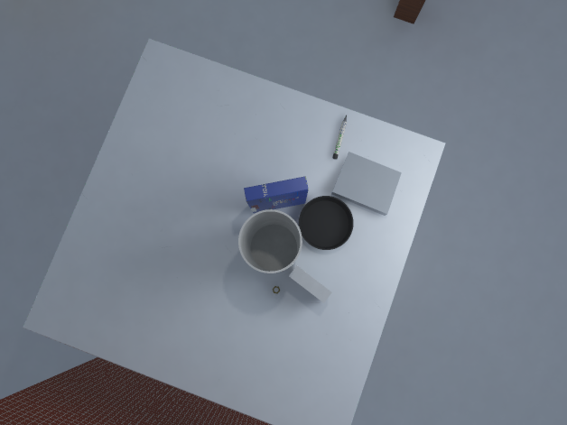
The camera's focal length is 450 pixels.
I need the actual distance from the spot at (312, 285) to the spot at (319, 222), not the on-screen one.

6 in

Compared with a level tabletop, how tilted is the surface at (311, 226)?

0 deg

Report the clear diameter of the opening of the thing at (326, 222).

5 in

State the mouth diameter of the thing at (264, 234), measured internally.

4 in

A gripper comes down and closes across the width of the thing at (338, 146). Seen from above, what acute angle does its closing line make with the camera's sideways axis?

20 deg

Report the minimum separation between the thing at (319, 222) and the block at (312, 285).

2 in

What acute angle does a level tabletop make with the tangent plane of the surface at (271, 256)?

0 deg

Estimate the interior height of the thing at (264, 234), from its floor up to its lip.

8 in

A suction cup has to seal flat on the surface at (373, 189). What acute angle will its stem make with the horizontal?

75 deg

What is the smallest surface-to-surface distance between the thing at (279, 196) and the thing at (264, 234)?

1 in

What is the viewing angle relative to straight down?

8 deg

